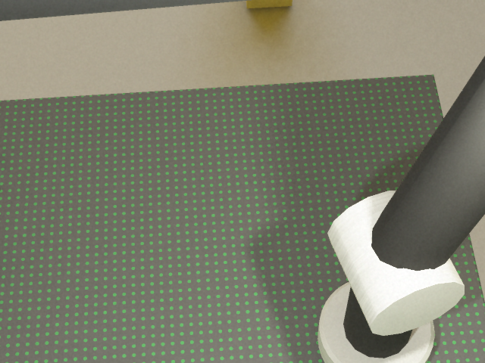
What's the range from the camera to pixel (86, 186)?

around 1060 mm

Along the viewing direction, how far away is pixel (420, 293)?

around 760 mm

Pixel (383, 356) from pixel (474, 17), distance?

around 1479 mm

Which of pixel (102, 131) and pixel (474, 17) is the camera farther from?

pixel (474, 17)

